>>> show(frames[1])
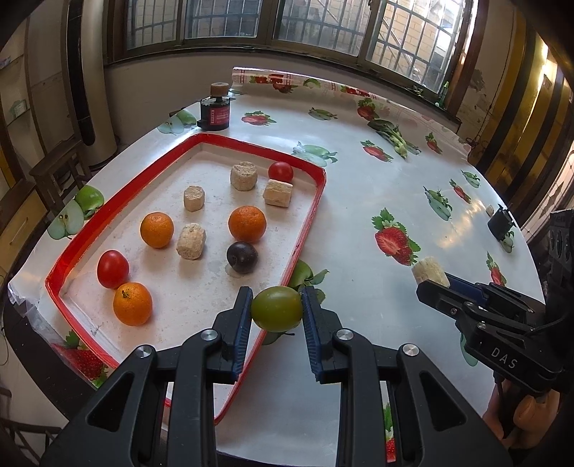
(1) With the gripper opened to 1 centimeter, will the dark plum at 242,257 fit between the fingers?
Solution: no
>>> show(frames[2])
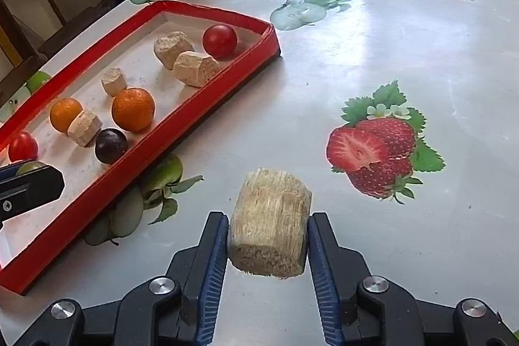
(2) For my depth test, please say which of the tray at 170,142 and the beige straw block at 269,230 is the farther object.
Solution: Of the tray at 170,142 and the beige straw block at 269,230, the one sitting further away is the tray.
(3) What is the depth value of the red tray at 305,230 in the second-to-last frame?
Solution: Judging by eye, the red tray at 305,230 in the second-to-last frame is 21 centimeters from the camera.
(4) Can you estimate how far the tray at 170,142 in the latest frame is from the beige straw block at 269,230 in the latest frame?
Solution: The beige straw block at 269,230 in the latest frame and the tray at 170,142 in the latest frame are 14 centimeters apart.
